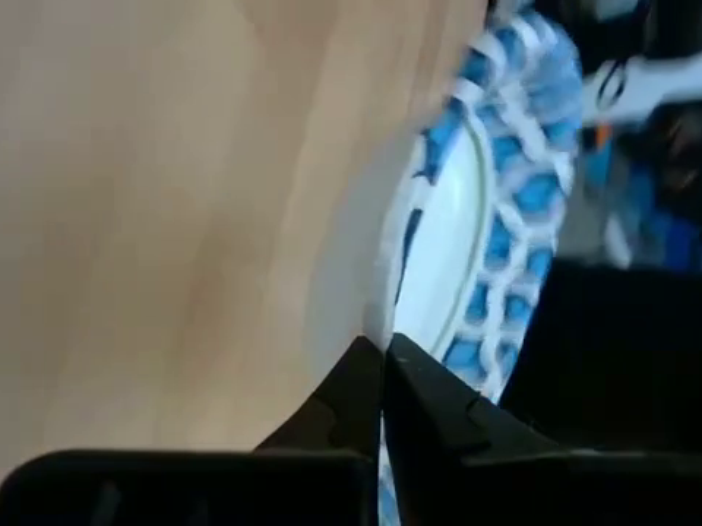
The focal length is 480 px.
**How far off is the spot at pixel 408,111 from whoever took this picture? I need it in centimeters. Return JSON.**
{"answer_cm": 36.1}

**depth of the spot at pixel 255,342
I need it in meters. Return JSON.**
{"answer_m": 0.258}

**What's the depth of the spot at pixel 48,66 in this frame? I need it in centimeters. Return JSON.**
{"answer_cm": 17.3}

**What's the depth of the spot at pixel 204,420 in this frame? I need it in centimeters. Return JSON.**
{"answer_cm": 23.4}

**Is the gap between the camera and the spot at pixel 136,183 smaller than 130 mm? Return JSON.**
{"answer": false}

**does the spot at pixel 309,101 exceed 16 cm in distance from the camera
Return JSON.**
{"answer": true}

